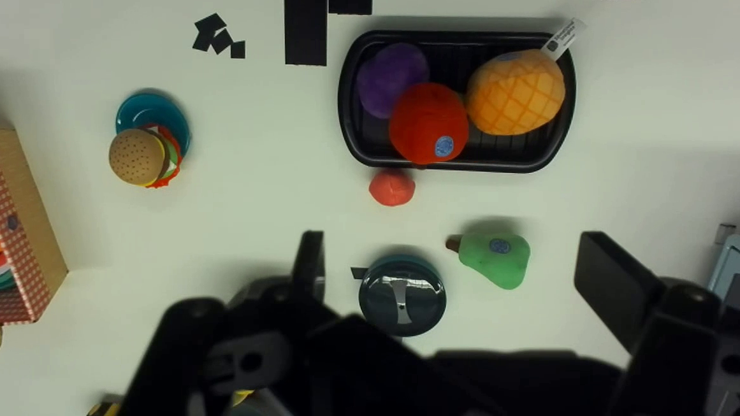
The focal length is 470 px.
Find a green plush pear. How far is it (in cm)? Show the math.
Position in the image: (496, 254)
Opposite edges: (467, 234), (525, 271)
Apparent size = sqrt((525 - 467)^2 + (271 - 234)^2) = 69 px
Actual size ≈ 7.8 cm
Depth = focal length * actual size / apparent size = 470 * 7.8 / 69 = 53.1 cm
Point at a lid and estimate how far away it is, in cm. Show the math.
Position in the image: (402, 294)
Opposite edges: (359, 295), (445, 295)
Apparent size = 445 - 359 = 86 px
Actual size ≈ 11.2 cm
Depth = focal length * actual size / apparent size = 470 * 11.2 / 86 = 61.2 cm
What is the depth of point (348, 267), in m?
0.634
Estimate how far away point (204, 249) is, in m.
0.652
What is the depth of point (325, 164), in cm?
58.9
